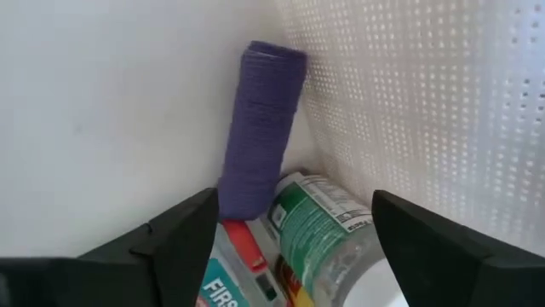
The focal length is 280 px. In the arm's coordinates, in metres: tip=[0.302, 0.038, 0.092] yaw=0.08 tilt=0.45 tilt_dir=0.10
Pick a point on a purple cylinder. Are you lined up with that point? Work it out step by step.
Purple cylinder: at (257, 128)
Where the gripper would land: (246, 156)
Offset right in the image ≈ 0.006 m
Offset up in the image ≈ 0.017 m
Image right, in the arm's axes = (cos(yaw), sin(yaw)) = (cos(0.08), sin(0.08)) = (0.997, 0.080)
Image up, in the arm's axes = (-sin(yaw), cos(yaw)) = (-0.080, 0.997)
Move = offset right × image right + offset up × image up = 0.006 × (0.997, 0.080) + 0.017 × (-0.080, 0.997) = (0.005, 0.017) m
Target = tip + move = (0.302, 0.038) + (0.005, 0.017) = (0.307, 0.055) m
Distance to move = √(0.005² + 0.017²) = 0.018 m
Lined up (within 0.02 m)? 0.018 < 0.02, so yes
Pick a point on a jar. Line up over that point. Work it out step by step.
Jar: at (328, 230)
Where the gripper would land: (246, 156)
Offset right in the image ≈ 0.038 m
Offset up in the image ≈ -0.042 m
Image right, in the arm's axes = (cos(yaw), sin(yaw)) = (cos(0.08), sin(0.08)) = (0.997, 0.080)
Image up, in the arm's axes = (-sin(yaw), cos(yaw)) = (-0.080, 0.997)
Move = offset right × image right + offset up × image up = 0.038 × (0.997, 0.080) + (-0.042) × (-0.080, 0.997) = (0.041, -0.039) m
Target = tip + move = (0.302, 0.038) + (0.041, -0.039) = (0.343, -0.001) m
Distance to move = √(0.041² + (-0.039)²) = 0.057 m
Lined up before the move (within 0.02 m)? 0.057 ≥ 0.02, so no
